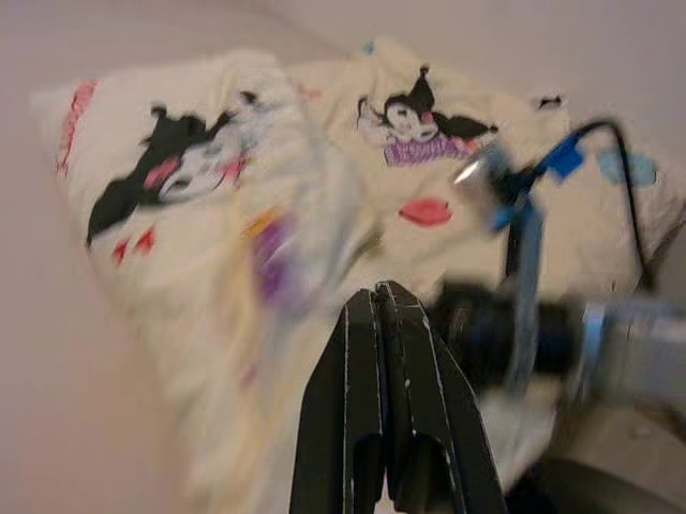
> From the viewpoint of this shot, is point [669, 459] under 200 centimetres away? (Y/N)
Y
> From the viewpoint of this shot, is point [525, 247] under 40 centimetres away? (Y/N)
Y
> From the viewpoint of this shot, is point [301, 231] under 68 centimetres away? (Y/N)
Y
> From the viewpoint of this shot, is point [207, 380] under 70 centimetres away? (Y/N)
Y
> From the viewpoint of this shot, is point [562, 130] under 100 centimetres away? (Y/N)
Y
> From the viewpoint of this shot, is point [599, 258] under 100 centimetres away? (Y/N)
Y
